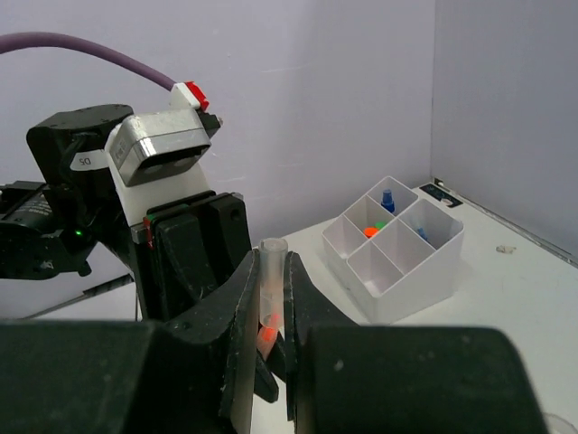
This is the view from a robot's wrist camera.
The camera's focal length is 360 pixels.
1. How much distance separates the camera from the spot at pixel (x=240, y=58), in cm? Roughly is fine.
Its depth is about 61 centimeters.
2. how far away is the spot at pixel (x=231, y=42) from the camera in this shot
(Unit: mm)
The camera is 595 millimeters from the spot at pixel (x=231, y=42).
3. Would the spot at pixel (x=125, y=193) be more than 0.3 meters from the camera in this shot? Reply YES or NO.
NO
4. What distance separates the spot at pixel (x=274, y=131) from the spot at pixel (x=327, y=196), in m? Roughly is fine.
It's about 0.20 meters.
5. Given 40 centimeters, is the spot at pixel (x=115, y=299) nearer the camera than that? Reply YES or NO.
NO
